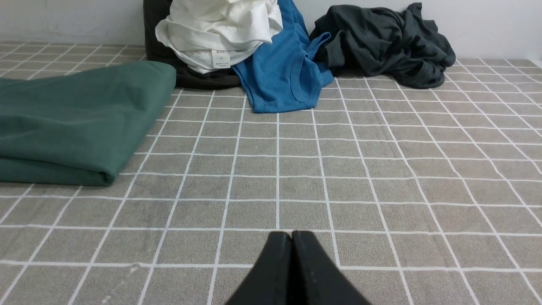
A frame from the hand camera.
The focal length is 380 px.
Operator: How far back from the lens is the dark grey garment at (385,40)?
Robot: I'd say 64 centimeters.
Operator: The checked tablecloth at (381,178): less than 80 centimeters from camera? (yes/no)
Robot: Yes
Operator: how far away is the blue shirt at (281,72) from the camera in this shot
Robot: 57 centimeters.
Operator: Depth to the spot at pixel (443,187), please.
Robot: Its depth is about 41 centimeters.
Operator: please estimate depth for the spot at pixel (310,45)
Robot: The spot at pixel (310,45) sits about 65 centimeters away.
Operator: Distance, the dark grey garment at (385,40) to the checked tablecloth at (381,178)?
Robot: Estimated: 31 centimeters.
